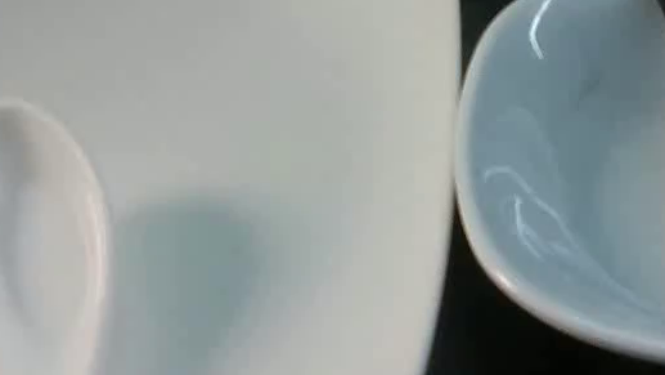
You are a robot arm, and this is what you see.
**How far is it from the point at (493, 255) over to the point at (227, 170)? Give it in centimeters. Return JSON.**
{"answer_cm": 9.3}

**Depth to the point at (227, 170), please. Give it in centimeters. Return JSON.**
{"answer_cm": 31.5}

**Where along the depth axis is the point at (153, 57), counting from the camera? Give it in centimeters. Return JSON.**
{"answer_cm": 34.8}

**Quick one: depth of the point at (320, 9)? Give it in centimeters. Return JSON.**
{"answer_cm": 34.3}

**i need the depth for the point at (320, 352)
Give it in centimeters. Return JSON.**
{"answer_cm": 26.9}

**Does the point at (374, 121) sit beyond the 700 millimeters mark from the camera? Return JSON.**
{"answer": false}

